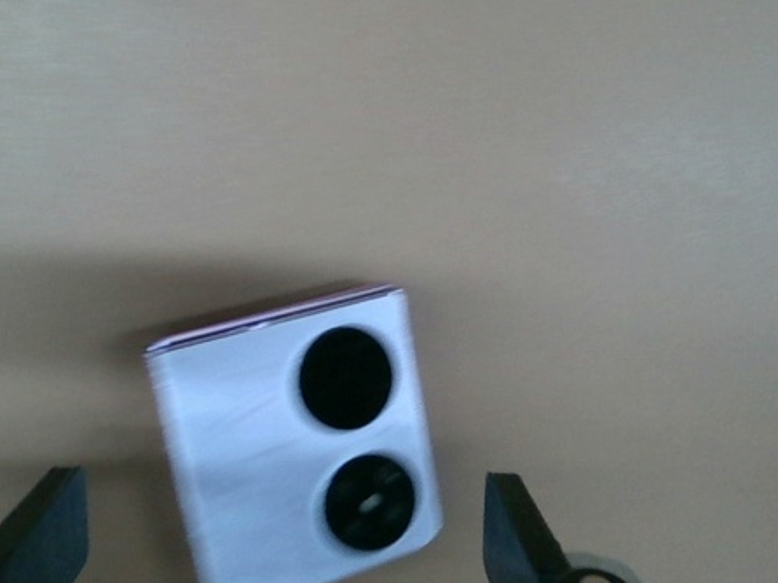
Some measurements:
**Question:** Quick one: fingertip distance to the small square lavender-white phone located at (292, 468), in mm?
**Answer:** 8 mm, roughly.

